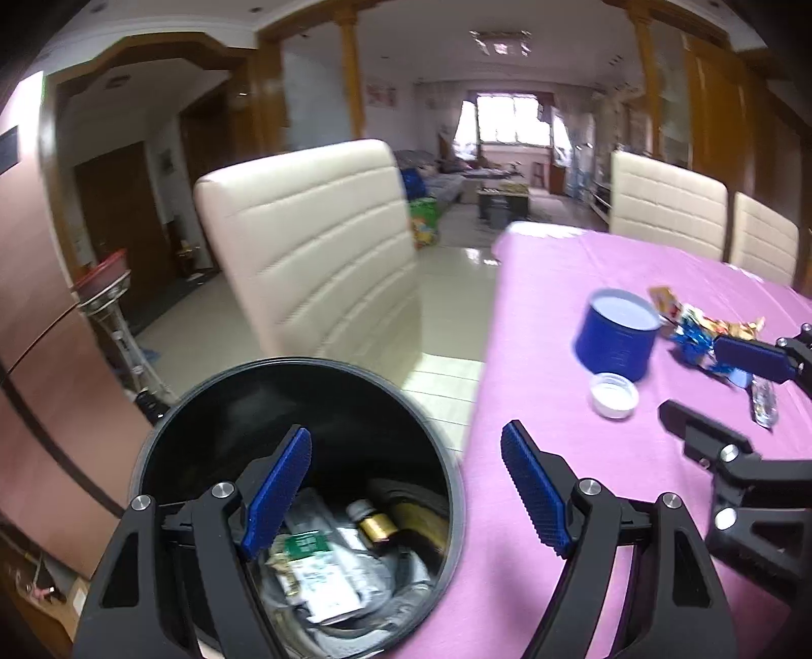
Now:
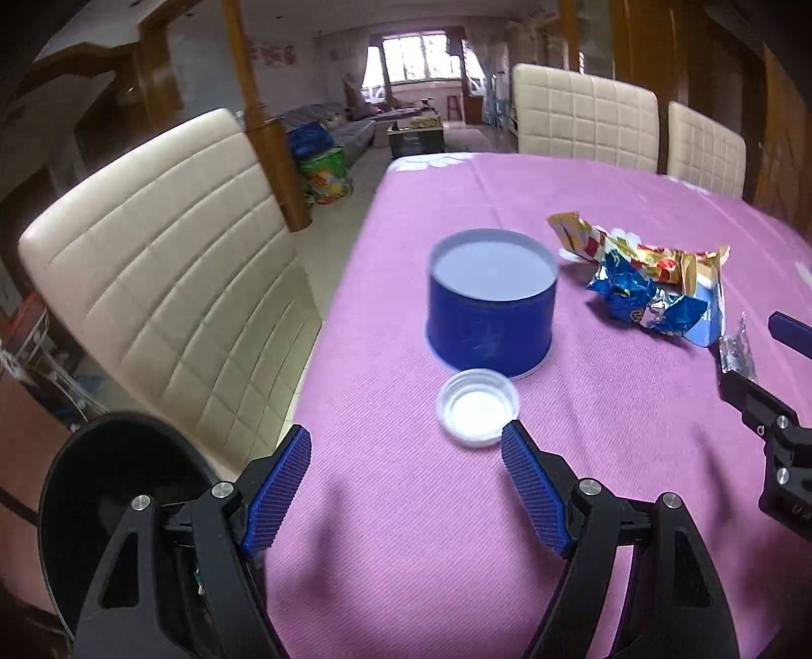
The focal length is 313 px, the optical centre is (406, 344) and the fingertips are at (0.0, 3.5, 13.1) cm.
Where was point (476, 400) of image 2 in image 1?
[613, 390]
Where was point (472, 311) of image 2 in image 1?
[614, 332]
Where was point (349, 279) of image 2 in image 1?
[507, 309]
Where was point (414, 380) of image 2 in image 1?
[568, 375]
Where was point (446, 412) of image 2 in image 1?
[595, 394]
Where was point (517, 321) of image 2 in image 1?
[637, 345]
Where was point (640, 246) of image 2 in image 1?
[704, 317]
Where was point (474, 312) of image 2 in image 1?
[615, 333]
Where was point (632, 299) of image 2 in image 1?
[698, 347]
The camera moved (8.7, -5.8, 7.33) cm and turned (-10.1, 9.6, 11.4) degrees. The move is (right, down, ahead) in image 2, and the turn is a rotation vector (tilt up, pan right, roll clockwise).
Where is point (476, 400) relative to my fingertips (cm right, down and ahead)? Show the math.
In image 1: (613, 390)
Lens distortion: significant, but it mostly cancels in the depth
With the camera's turn undone = (613, 390) rotated by (10.1, -9.6, -11.4) degrees = (544, 300)
Parallax in y = 300 - 400 = -100 px
Pixels from centre = 300 - 344 = -44 px
Depth = (focal length · move down - pixels from centre · move ahead) / parallax = (313 · (-5.8) - (-44) · 7.33) / (-100) = (-1815.4 - (-322.52)) / (-100) = -1492.88 / (-100) = 14.9 cm
Right of the camera = (x - centre x) · depth / focal length = (476 - 406) · 14.9 / 313 = 3.3 cm
Down from the camera = (y - centre y) · depth / focal length = (400 - 344) · 14.9 / 313 = 2.7 cm
Offset = (right, down, depth) - fingertips = (3.3, 2.7, 14.9) - (0.0, 3.5, 13.1) = (3.3, -0.8, 1.8) cm
Between the fingers? no
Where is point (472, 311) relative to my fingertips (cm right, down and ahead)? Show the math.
In image 1: (614, 332)
Lens distortion: too large to triangulate
Depth ≈ 14.4 cm
Right of the camera = (x - centre x) · depth / focal length = (472 - 406) · 14.4 / 313 = 3.0 cm
Down from the camera = (y - centre y) · depth / focal length = (311 - 344) · 14.4 / 313 = -1.5 cm
Offset = (right, down, depth) - fingertips = (3.0, -1.5, 14.4) - (0.0, 3.5, 13.1) = (3.0, -5.0, 1.3) cm
Between the fingers? no
